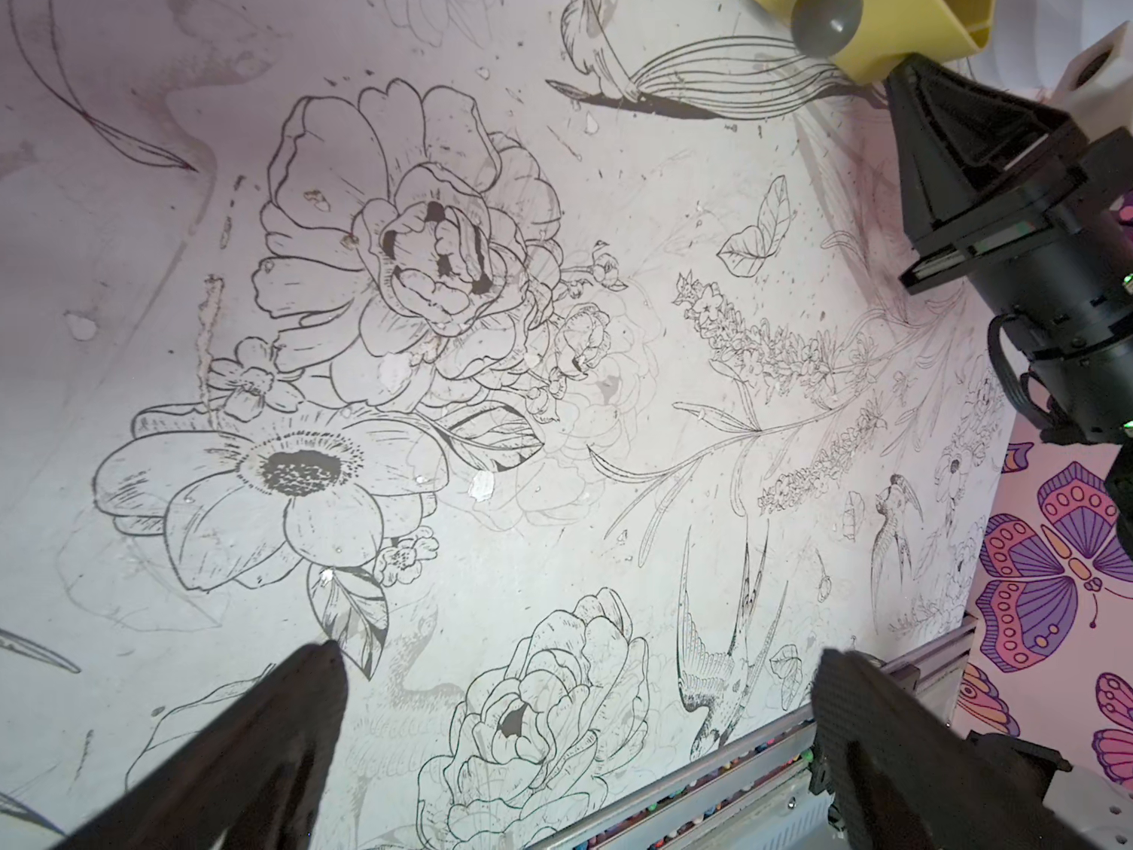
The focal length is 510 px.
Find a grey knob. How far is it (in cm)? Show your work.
Position in the image: (829, 1)
Edge pixels: (793, 9), (860, 22)
Size in pixels = √((860 − 793)² + (22 − 9)²) = 68 px
Actual size ≈ 2.9 cm
Distance from the camera = focal length × actual size / size in pixels = 510 × 2.9 / 68 = 21.8 cm
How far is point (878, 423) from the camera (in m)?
0.404
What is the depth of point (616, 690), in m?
0.277
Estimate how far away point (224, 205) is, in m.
0.144
